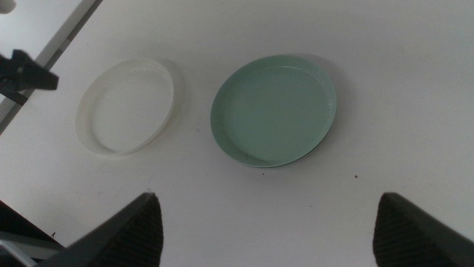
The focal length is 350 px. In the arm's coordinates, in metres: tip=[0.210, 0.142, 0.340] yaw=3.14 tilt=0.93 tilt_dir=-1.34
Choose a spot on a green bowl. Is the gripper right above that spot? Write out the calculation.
Green bowl: at (274, 110)
Spot straight below the gripper: below the image
Offset right in the image ≈ -0.067 m
Offset up in the image ≈ 0.257 m
Image right, in the arm's axes = (cos(yaw), sin(yaw)) = (cos(3.14), sin(3.14)) = (-1.000, 0.002)
Image up, in the arm's axes = (-sin(yaw), cos(yaw)) = (-0.002, -1.000)
Move = offset right × image right + offset up × image up = -0.067 × (-1.000, 0.002) + 0.257 × (-0.002, -1.000) = (0.066, -0.257) m
Goal = tip + move = (0.210, 0.142) + (0.066, -0.257) = (0.276, -0.115) m
Distance to move = √(0.066² + (-0.257)²) = 0.265 m
Lined up (within 0.02 m)? 0.265 ≥ 0.02, so no
